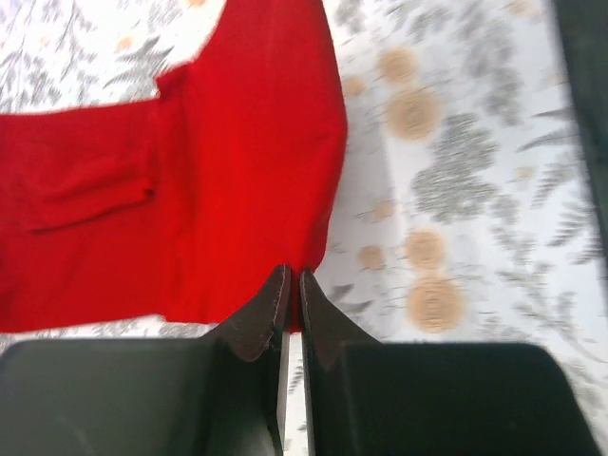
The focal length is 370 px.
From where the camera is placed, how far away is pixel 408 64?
0.29 m

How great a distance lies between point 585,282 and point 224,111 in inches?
11.51

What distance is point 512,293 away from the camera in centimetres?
26.4

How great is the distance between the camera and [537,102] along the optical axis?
0.891ft

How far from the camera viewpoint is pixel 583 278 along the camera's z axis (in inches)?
10.05

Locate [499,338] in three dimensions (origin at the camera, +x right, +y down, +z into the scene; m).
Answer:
(0.145, 0.076, 0.263)

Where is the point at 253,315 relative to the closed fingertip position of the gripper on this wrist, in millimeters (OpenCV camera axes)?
(-10, 3, -56)

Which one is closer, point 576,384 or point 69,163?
point 576,384

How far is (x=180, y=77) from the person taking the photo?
324 millimetres

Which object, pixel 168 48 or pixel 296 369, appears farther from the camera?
pixel 168 48

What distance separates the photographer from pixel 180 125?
31.9cm

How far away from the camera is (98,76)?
0.36 m

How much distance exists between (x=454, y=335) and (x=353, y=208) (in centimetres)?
11.9

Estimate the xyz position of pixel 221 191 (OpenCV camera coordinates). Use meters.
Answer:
(-0.060, -0.032, 0.299)

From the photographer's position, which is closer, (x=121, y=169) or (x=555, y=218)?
(x=555, y=218)

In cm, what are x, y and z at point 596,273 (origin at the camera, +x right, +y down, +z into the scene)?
(20.7, 2.9, 25.4)

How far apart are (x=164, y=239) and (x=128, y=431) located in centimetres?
30.7

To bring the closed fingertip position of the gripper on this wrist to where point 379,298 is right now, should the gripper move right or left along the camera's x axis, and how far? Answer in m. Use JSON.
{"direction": "right", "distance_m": 0.064}

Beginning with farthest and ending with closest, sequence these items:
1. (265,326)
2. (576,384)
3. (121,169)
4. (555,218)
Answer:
(121,169)
(555,218)
(265,326)
(576,384)

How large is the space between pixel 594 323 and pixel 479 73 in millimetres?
197

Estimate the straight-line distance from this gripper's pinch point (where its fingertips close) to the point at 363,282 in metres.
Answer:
0.15

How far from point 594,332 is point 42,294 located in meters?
0.44

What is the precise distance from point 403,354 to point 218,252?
0.901 feet

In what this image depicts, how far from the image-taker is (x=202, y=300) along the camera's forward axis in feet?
0.99

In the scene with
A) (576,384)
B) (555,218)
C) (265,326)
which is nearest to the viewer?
(576,384)

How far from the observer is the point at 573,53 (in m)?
0.27

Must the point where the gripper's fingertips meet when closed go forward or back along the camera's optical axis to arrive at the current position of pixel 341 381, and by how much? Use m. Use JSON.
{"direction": "back", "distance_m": 0.106}
